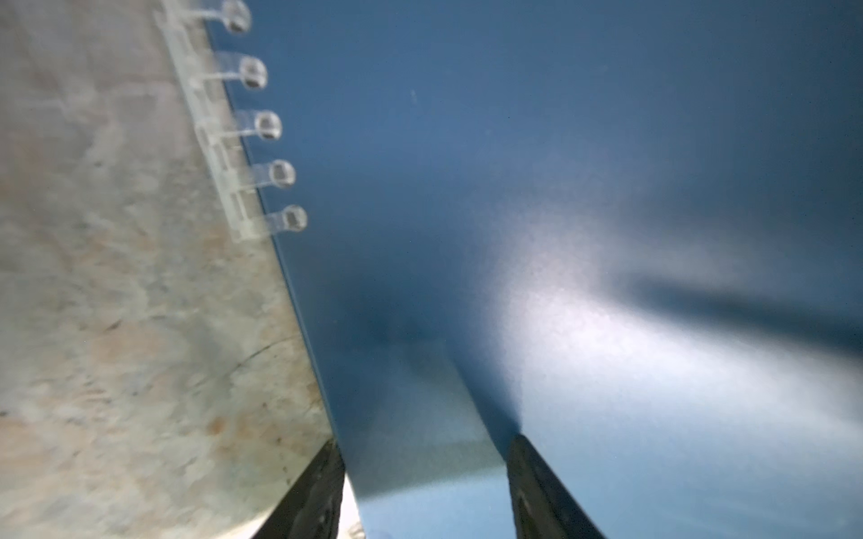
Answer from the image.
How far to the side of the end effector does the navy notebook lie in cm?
right by 4.4 cm

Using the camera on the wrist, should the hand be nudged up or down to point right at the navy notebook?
up

